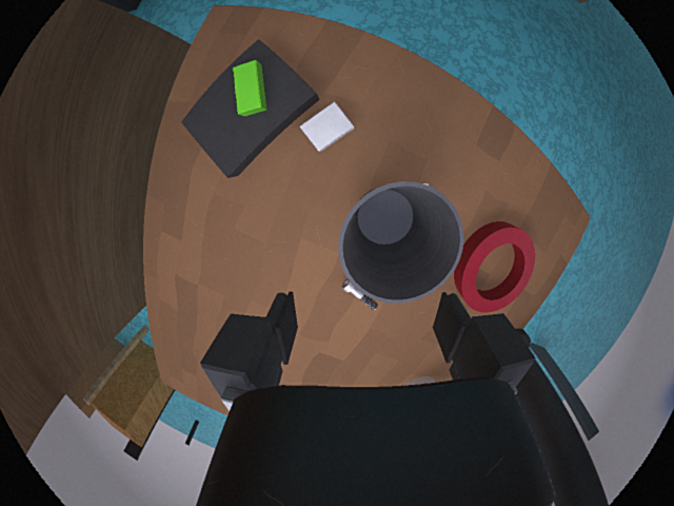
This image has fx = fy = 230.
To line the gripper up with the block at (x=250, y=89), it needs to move 9.3 centimetres left.
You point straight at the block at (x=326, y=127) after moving 3.0 centimetres left and 9.8 centimetres up.
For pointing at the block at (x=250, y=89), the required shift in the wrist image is up.
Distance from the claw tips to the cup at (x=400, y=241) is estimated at 13.8 centimetres.
